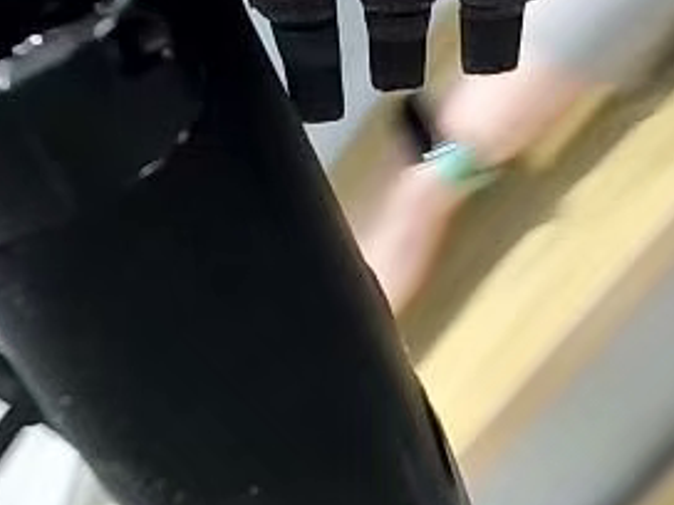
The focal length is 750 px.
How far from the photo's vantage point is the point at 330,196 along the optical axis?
74mm

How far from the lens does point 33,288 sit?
0.063 m

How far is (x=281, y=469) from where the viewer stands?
7.7cm

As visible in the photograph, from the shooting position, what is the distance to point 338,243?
0.074 metres

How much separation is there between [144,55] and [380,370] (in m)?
0.040

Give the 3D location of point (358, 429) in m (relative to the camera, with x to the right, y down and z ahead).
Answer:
(0.002, 0.017, 0.078)

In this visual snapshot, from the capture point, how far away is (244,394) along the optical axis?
0.073m

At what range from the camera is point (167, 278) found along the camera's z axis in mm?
65

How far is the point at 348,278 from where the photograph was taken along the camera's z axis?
74mm

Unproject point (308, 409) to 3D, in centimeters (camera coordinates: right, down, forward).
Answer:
(-0.3, 1.5, 7.5)

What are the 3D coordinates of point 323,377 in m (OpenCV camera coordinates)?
(-0.001, 0.012, 0.075)

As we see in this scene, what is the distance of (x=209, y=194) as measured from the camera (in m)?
0.063

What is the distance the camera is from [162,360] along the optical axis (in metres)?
0.069
